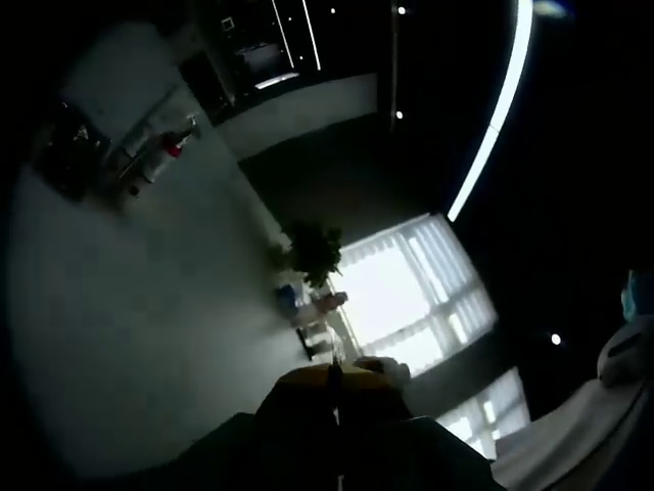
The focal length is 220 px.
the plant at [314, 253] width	26.2 cm
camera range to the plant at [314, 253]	108.9 cm
